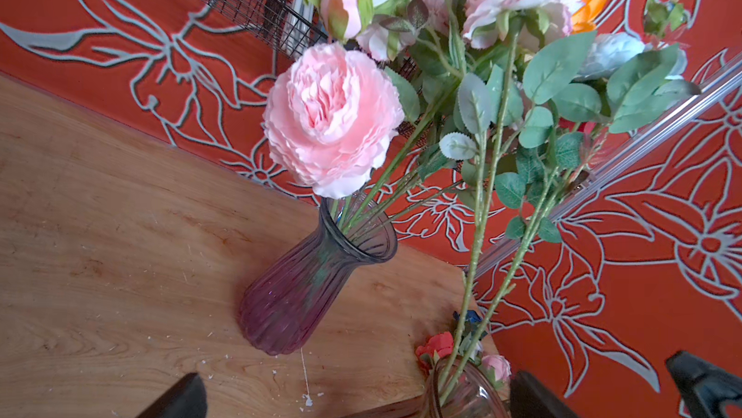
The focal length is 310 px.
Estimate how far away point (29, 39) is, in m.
0.431
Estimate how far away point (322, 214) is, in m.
0.307
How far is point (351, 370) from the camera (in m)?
0.477
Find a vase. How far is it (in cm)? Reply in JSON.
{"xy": [288, 300], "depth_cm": 36.3}
